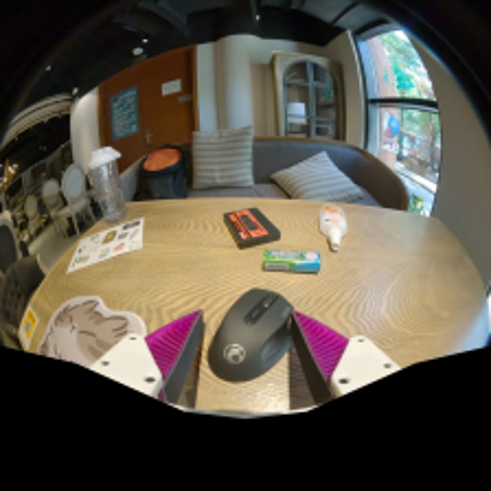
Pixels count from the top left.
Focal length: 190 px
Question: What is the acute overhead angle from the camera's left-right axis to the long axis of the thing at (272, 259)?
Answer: 10°.

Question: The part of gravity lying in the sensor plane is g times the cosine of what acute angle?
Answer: 35°.

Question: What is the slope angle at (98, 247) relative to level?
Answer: 0°.

